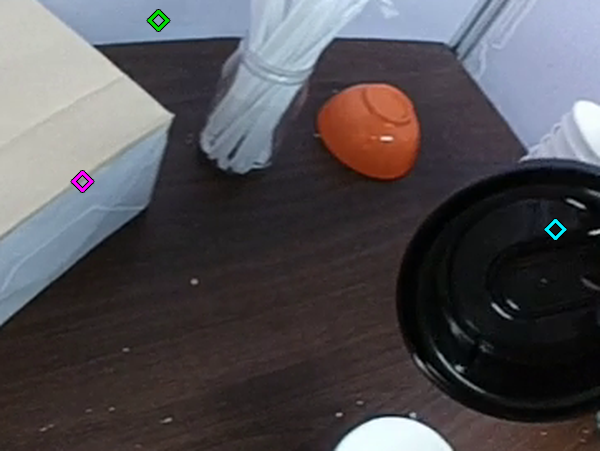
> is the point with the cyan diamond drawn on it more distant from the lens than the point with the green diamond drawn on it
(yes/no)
No.
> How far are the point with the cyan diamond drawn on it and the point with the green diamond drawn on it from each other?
A string stretched from the point with the cyan diamond drawn on it to the point with the green diamond drawn on it would measure 52.8 centimeters.
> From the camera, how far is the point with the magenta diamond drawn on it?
Relative to the camera, the point with the magenta diamond drawn on it sits at a depth of 31.8 centimeters.
